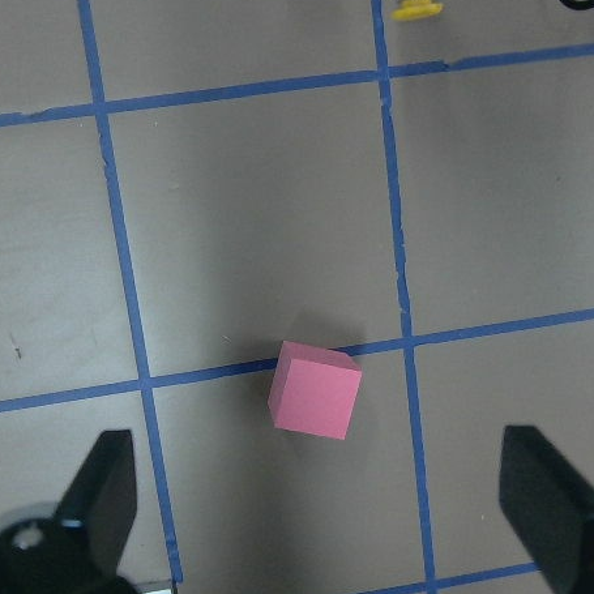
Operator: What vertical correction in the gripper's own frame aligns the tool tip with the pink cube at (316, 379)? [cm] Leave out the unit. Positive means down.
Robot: 9.7
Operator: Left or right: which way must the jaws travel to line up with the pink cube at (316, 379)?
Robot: right
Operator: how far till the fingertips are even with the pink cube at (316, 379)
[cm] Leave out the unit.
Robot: 31.2
